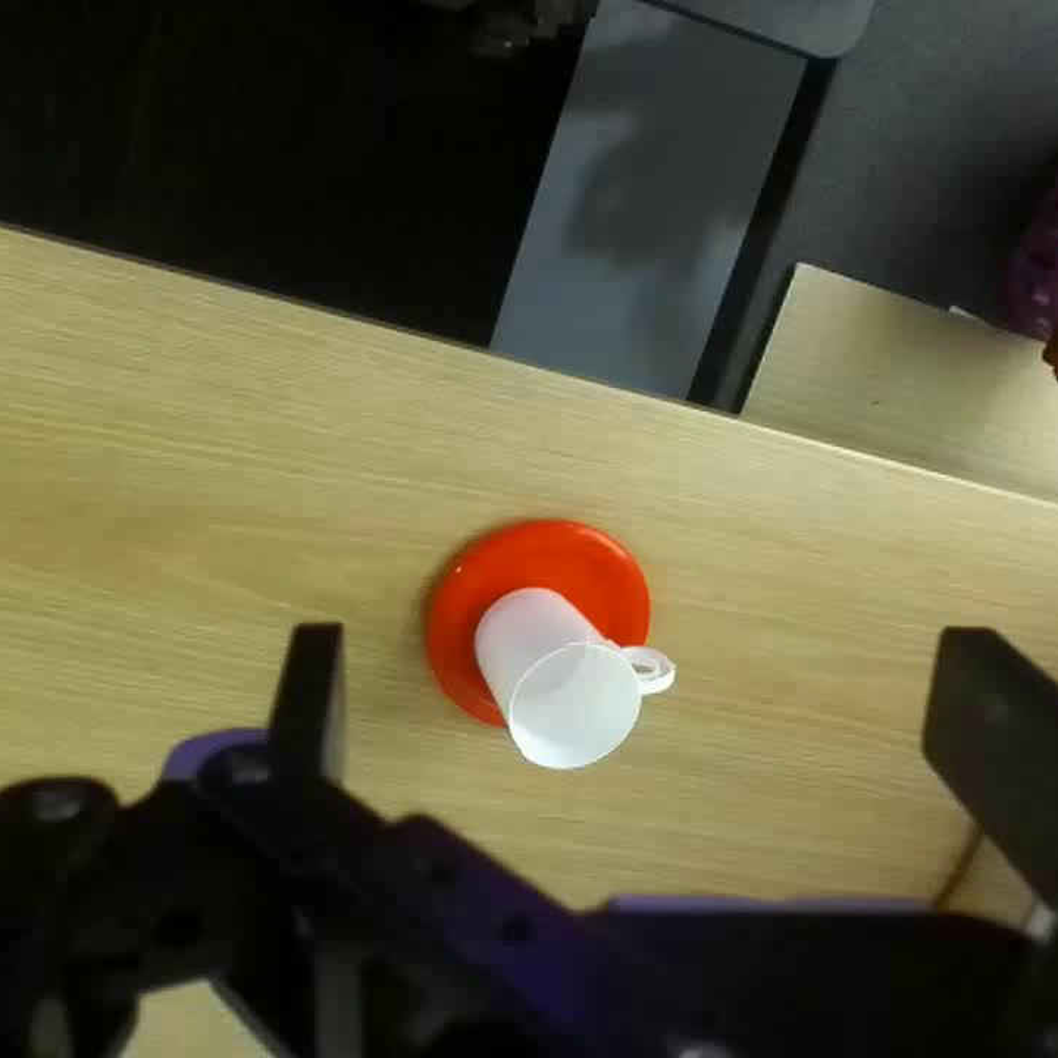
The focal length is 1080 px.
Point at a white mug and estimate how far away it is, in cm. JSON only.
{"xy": [570, 681], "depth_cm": 55.4}
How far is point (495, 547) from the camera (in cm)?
60.5
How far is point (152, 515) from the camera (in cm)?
56.3
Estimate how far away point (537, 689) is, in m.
0.555
